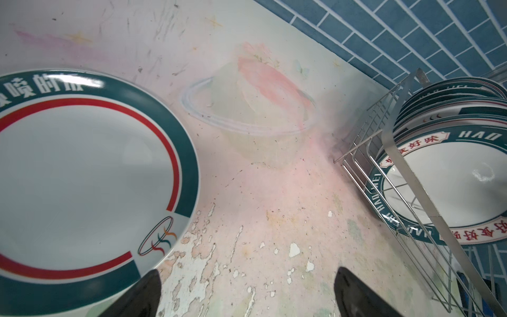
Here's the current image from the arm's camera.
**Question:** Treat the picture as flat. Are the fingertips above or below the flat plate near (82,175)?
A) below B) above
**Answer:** A) below

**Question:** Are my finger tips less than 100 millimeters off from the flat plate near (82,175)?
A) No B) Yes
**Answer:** A) No

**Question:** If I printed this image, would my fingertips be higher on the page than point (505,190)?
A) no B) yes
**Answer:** A) no

